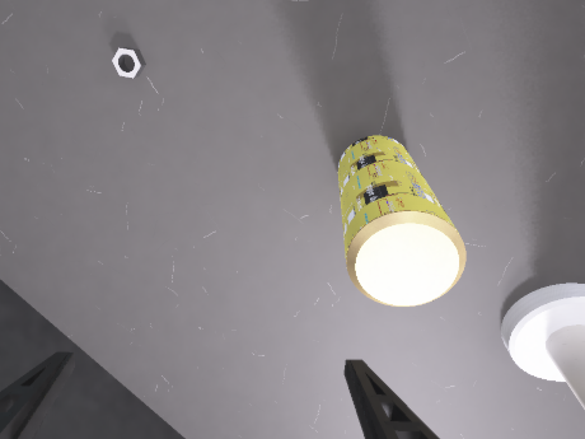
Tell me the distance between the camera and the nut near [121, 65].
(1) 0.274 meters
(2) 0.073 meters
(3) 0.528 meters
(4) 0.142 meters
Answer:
(1) 0.274 meters
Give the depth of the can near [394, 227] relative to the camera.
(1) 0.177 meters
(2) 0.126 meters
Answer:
(1) 0.177 meters
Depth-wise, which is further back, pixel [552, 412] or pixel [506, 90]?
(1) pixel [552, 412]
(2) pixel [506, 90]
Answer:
(1) pixel [552, 412]
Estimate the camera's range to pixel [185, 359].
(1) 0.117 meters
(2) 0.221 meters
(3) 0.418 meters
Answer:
(3) 0.418 meters
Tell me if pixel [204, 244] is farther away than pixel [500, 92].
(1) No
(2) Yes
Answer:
(2) Yes
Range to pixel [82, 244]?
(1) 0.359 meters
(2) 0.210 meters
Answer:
(1) 0.359 meters
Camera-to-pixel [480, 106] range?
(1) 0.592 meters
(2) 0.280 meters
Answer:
(2) 0.280 meters
